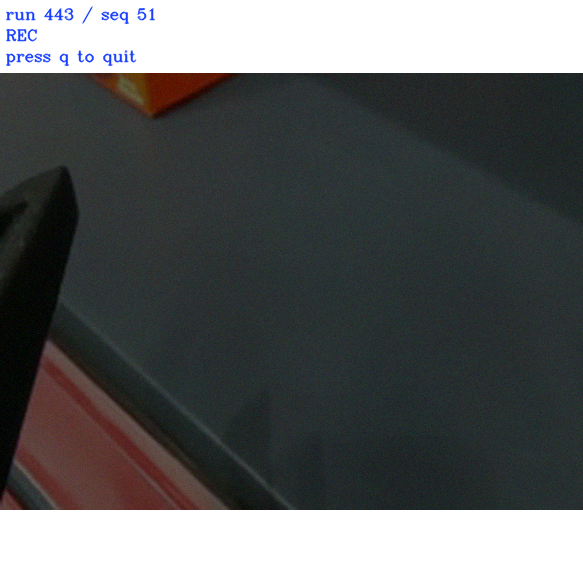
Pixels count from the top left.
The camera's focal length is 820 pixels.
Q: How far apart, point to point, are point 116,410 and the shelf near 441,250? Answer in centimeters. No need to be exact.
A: around 11cm
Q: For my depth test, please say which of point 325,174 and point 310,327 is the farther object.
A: point 325,174
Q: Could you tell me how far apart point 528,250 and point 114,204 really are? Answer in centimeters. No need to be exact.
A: around 13cm
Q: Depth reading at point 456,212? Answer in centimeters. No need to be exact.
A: around 26cm
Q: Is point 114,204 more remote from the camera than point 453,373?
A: yes
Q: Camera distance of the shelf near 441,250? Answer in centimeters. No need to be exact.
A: around 25cm
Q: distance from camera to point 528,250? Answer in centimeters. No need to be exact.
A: around 25cm
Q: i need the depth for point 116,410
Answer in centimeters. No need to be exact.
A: around 22cm
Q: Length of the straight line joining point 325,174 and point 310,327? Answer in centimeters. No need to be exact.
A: around 6cm
